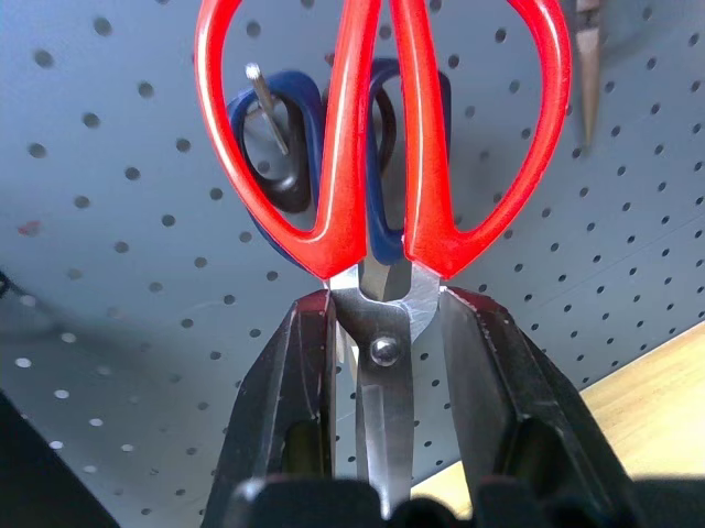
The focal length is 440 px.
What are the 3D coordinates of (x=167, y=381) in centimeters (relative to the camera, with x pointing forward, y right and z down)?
(23.5, -10.0, 6.3)

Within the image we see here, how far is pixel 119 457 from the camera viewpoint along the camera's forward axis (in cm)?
25.0

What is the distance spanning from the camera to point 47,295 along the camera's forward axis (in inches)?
7.91

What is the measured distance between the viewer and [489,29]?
0.20 meters

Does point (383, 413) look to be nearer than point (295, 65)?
Yes

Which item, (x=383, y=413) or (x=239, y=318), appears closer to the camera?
(x=383, y=413)

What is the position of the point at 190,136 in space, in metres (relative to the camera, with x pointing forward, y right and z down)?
(0.186, -0.070, -0.056)

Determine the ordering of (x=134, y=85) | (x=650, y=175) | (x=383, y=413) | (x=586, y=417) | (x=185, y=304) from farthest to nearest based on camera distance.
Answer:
(x=650, y=175), (x=185, y=304), (x=134, y=85), (x=383, y=413), (x=586, y=417)

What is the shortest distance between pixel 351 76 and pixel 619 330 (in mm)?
296

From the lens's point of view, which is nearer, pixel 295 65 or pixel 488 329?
pixel 488 329

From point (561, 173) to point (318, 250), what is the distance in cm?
19.3

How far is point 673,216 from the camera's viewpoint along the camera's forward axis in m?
0.27

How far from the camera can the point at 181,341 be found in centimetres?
22.7

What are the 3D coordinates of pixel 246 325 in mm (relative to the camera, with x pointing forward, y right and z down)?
(231, -56, 31)

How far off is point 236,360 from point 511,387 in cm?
19.4

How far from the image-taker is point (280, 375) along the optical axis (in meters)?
0.07

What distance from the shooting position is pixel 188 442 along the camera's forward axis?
25.6 centimetres

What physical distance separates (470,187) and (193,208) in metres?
0.14

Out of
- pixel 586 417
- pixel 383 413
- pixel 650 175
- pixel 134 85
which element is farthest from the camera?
pixel 650 175

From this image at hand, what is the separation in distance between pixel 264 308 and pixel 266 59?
0.12 m

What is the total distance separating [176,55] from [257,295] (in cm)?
11.5

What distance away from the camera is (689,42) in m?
0.23

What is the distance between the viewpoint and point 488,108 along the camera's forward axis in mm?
213
